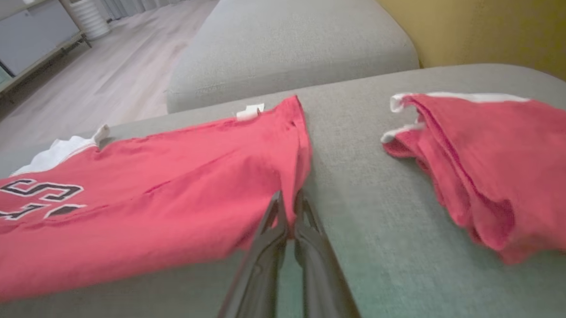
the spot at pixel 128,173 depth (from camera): 24.0 cm.
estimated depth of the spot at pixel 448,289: 13.4 cm.
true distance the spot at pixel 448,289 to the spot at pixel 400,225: 4.8 cm.
